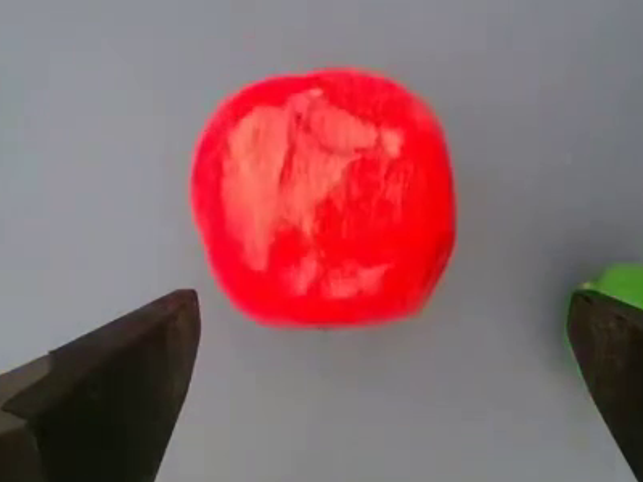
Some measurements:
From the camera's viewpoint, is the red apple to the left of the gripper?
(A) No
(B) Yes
B
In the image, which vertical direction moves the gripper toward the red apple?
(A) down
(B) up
B
